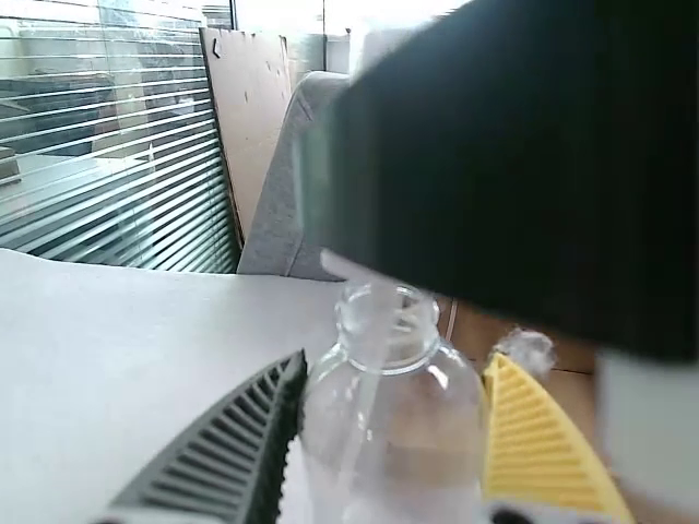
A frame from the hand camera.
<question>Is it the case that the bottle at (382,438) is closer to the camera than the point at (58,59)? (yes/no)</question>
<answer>Yes</answer>
